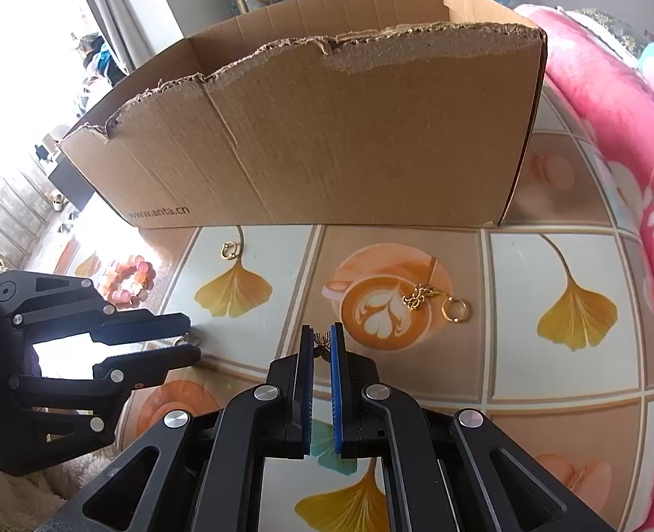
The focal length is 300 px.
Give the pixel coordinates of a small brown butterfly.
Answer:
[321, 345]

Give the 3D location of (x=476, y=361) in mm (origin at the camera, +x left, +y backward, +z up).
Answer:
(-67, -115, -43)

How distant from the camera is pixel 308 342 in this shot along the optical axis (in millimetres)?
109

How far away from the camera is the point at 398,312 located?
0.451 feet

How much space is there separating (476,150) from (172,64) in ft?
1.028

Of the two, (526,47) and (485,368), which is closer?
(526,47)

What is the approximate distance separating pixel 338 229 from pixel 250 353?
3.36 inches

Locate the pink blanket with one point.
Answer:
[631,163]

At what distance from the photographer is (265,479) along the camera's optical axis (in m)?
0.106

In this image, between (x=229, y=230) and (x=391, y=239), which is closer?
(x=391, y=239)

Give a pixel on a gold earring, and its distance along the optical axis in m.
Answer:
[419, 297], 0.138 m

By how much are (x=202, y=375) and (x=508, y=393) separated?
0.151m

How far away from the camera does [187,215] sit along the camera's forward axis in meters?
0.193

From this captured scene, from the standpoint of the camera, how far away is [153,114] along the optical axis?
0.113 m

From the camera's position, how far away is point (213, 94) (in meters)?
0.103

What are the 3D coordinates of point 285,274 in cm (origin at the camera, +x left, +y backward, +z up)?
(2.3, -16.4, -0.5)

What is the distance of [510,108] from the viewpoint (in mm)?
85

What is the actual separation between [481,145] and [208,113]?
119 mm

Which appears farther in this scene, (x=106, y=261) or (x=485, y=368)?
(x=106, y=261)

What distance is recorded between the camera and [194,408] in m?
0.132
